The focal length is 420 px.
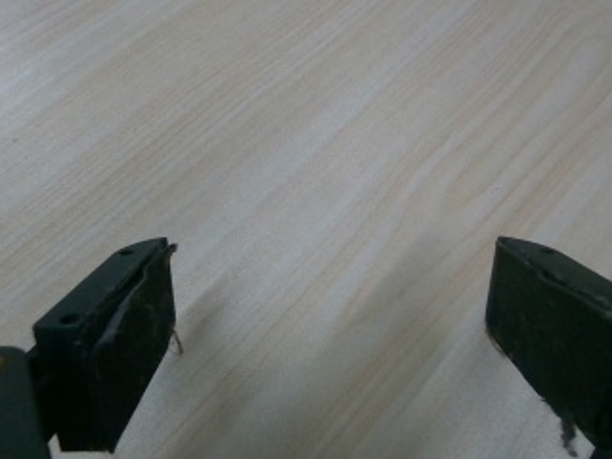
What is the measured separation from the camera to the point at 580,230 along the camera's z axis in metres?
0.130

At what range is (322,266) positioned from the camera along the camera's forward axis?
121 millimetres

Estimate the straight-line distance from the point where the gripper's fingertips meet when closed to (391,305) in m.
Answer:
0.022

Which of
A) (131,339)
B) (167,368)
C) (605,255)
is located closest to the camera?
(131,339)

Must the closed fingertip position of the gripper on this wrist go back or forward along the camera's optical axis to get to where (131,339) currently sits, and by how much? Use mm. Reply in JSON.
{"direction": "back", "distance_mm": 41}

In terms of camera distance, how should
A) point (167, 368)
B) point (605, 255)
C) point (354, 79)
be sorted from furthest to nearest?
1. point (354, 79)
2. point (605, 255)
3. point (167, 368)

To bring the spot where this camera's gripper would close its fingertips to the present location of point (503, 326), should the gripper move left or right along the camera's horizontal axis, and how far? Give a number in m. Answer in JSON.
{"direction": "right", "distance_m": 0.035}

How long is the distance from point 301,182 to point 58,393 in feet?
0.291

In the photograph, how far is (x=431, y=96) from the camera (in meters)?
0.149

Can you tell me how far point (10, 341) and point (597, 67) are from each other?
0.217 m

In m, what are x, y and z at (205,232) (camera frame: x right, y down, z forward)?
(-0.030, 0.001, 0.123)

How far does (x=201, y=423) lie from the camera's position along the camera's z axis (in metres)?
0.102

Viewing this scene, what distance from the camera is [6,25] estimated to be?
0.154 metres

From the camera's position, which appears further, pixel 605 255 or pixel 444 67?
pixel 444 67

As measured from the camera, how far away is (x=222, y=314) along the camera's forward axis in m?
0.114

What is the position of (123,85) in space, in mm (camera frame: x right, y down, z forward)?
(-65, -51, 144)

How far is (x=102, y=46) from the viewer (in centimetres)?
15.1

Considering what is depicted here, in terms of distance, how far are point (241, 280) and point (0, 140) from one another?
0.094 metres

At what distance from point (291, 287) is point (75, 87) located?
105 millimetres

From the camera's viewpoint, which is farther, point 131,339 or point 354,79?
point 354,79

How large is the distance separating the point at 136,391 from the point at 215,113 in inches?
3.77

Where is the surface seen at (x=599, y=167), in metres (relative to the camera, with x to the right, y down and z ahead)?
(0.099, -0.021, 0.141)

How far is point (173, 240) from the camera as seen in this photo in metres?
0.122

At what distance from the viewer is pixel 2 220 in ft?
0.398

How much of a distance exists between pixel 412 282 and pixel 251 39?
108 millimetres

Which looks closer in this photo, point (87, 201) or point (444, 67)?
point (87, 201)

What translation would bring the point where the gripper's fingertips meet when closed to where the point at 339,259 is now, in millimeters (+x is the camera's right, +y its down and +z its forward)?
(2, 2, 9)
